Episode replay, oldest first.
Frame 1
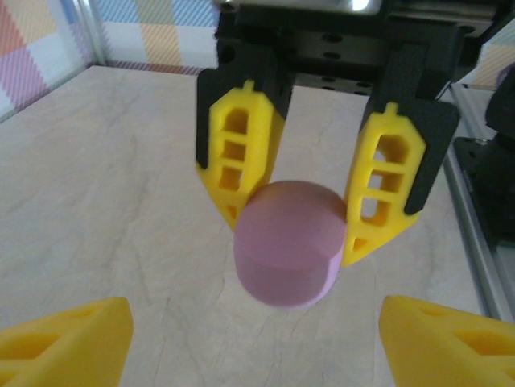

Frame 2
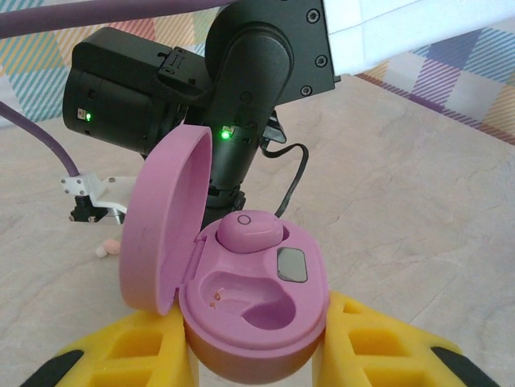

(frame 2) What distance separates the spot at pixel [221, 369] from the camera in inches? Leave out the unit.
2.8
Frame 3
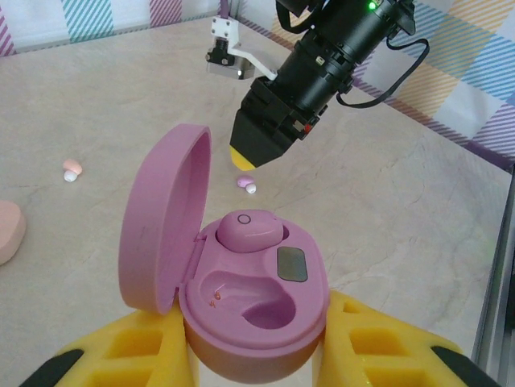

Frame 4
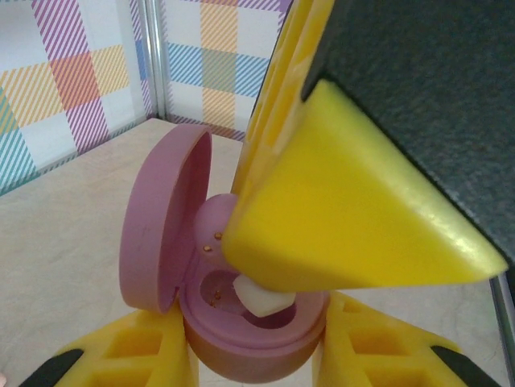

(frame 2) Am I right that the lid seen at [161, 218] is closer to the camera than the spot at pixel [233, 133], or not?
yes
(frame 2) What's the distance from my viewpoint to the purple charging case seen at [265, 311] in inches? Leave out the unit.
3.2
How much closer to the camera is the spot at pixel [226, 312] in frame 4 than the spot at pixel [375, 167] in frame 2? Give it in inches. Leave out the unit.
17.6
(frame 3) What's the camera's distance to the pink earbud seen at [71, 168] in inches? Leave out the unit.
13.4
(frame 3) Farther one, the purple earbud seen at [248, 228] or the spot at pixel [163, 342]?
purple earbud seen at [248, 228]
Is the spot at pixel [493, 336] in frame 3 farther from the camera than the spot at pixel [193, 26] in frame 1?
no
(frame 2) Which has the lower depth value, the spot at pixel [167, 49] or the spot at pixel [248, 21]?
spot at pixel [248, 21]
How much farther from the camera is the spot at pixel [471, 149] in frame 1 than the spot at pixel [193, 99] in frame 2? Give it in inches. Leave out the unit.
10.5
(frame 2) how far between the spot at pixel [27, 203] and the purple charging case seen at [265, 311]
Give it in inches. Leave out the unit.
17.3
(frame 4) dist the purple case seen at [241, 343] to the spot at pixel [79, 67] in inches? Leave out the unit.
26.5
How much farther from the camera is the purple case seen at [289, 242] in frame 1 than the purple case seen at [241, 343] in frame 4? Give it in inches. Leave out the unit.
1.7
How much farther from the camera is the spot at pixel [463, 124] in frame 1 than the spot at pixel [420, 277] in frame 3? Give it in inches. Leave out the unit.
5.8
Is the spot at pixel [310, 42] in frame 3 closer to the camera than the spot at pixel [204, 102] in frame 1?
no
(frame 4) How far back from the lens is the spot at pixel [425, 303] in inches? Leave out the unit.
15.0
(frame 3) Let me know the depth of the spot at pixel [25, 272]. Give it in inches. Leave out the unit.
10.6
